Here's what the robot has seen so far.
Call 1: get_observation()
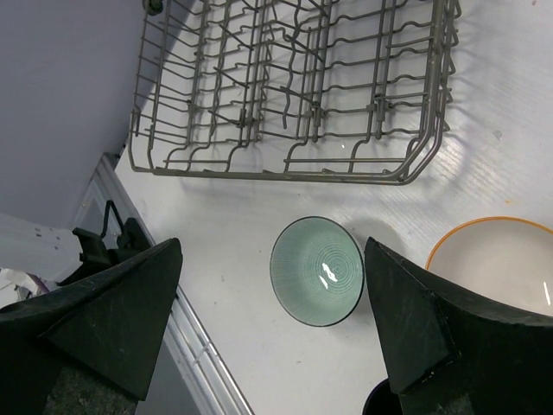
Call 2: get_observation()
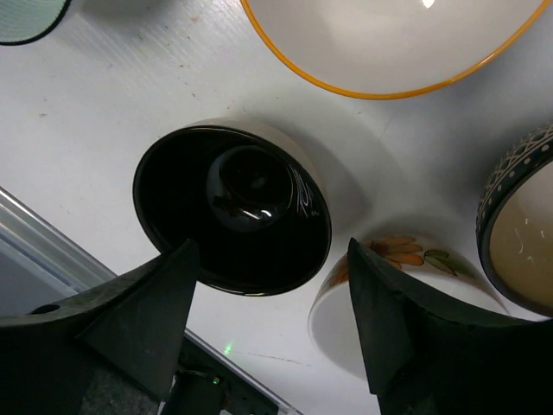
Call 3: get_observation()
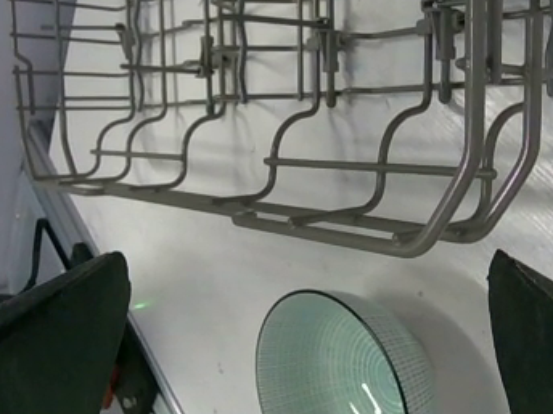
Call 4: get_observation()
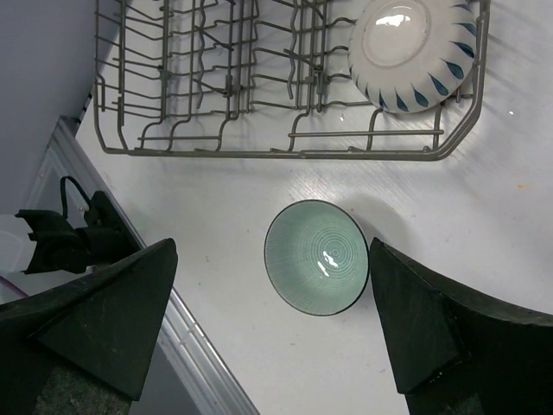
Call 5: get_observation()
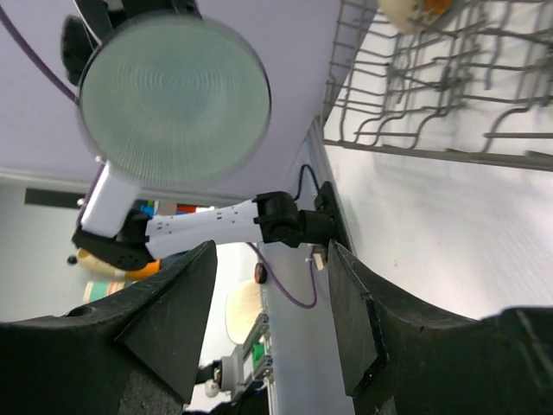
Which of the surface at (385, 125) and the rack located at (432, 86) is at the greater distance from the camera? the surface at (385, 125)
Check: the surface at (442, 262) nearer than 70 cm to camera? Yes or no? yes
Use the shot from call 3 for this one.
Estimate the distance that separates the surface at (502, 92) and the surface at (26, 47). 60.6 cm
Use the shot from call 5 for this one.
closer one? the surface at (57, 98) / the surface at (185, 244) the surface at (185, 244)
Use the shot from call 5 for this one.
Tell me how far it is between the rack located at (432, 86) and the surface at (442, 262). 21.5 cm
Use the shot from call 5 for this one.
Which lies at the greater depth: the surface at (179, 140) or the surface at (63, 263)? the surface at (63, 263)
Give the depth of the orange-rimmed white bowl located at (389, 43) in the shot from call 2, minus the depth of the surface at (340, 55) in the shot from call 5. -53.9 cm
